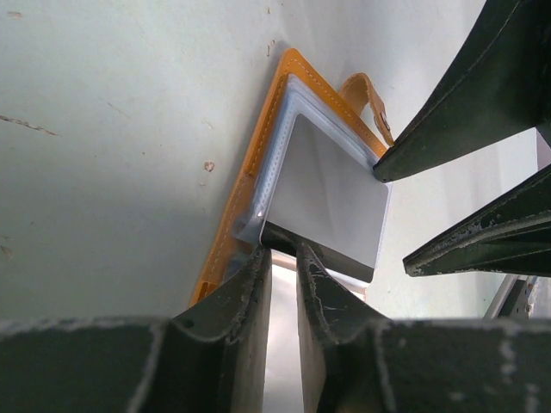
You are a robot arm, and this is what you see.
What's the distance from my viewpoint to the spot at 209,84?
Roughly 13.4 centimeters.
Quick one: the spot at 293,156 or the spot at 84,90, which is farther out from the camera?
The spot at 293,156.
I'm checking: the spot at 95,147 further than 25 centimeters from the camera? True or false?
False.
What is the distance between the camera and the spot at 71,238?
Roughly 10.5 centimeters.
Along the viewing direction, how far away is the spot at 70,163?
Roughly 10.4 centimeters.
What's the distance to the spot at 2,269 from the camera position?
Roughly 9.5 centimeters.
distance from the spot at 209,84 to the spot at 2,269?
Roughly 8.5 centimeters.
